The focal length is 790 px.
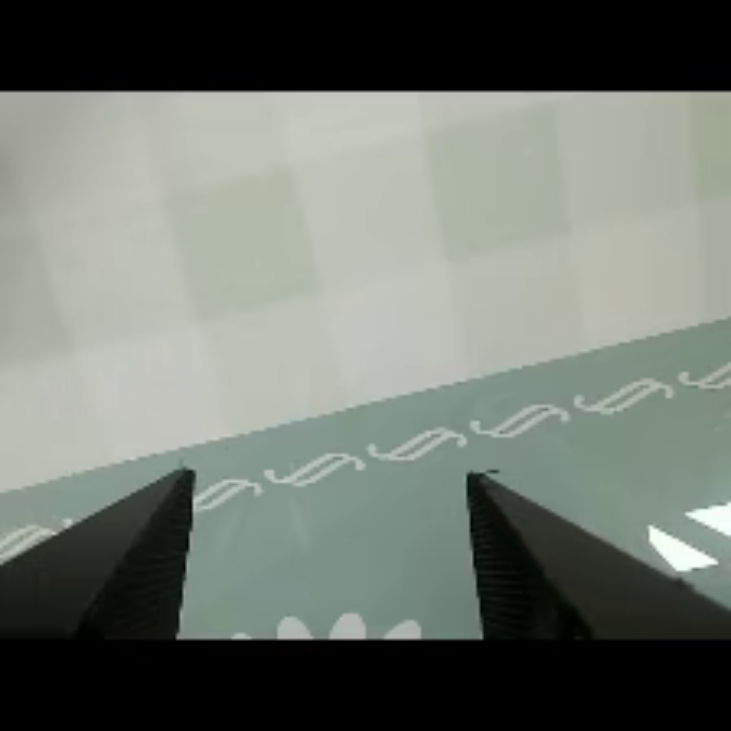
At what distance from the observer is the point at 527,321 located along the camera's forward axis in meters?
0.253

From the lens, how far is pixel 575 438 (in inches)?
10.53

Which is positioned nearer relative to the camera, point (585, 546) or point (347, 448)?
point (585, 546)

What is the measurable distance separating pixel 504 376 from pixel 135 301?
0.121 m

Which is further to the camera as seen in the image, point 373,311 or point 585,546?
point 373,311

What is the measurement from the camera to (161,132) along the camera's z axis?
0.228m

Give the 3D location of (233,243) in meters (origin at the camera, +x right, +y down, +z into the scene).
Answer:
(-0.033, -0.041, 0.239)

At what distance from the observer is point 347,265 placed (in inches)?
9.61

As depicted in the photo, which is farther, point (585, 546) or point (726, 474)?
point (726, 474)

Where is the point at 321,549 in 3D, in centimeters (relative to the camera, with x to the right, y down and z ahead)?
(-0.7, 6.0, 27.4)

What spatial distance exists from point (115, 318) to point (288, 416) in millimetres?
63

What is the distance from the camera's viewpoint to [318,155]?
23.3cm

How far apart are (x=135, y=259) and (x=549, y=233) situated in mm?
128

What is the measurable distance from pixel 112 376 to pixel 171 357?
20 millimetres

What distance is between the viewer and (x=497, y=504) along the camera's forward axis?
0.342 ft

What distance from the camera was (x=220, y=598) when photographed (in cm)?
27.8

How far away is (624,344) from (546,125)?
76mm

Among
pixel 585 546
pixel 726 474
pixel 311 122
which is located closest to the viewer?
pixel 585 546

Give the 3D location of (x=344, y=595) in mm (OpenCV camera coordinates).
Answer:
(1, 78, 280)

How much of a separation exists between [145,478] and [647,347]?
6.79 inches

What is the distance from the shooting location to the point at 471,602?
284 millimetres

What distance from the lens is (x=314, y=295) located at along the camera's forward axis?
24.6 centimetres

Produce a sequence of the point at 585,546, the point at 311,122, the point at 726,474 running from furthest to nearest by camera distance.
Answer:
the point at 726,474
the point at 311,122
the point at 585,546
